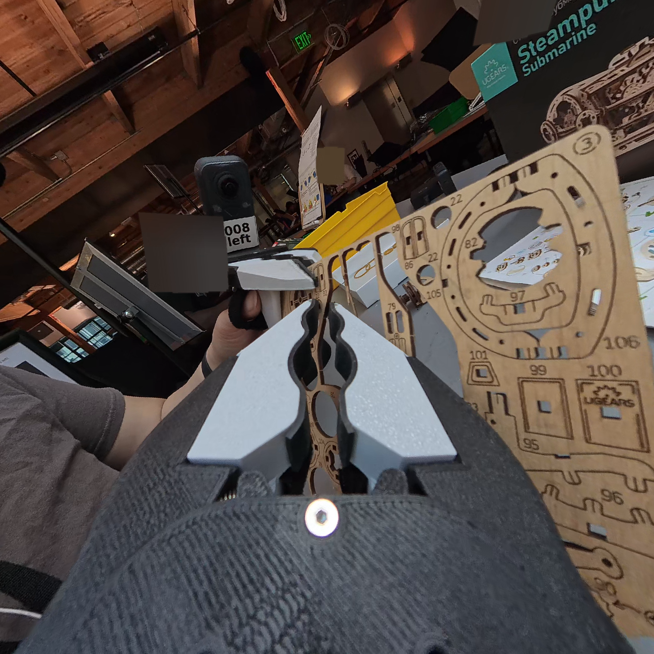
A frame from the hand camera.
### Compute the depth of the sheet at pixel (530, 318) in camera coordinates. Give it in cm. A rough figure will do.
8 cm

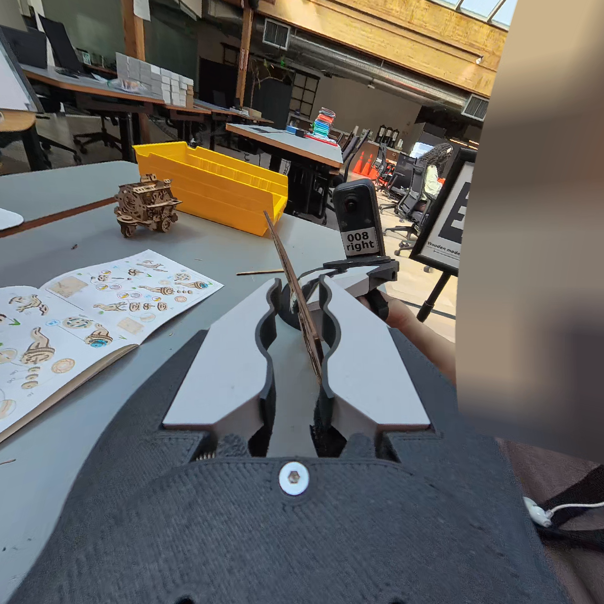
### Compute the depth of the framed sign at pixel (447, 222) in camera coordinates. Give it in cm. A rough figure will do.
72 cm

